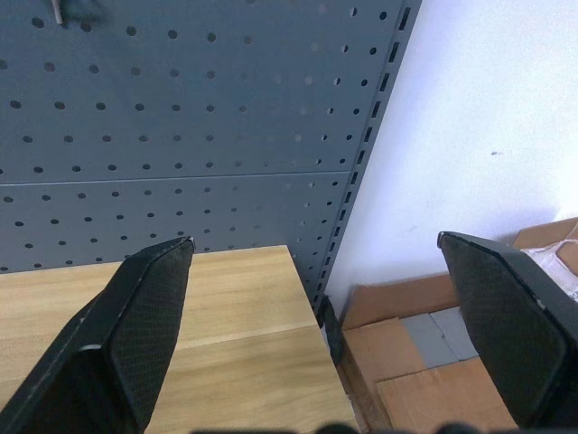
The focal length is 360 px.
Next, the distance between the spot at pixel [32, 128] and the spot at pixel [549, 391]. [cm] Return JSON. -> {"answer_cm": 29.2}
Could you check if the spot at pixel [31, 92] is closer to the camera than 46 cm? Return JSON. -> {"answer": true}
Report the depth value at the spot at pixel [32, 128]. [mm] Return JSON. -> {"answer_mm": 237}
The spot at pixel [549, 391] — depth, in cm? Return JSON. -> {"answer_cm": 6.5}
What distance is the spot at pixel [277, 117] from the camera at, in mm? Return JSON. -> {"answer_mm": 280}
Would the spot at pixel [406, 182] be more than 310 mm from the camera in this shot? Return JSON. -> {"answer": true}
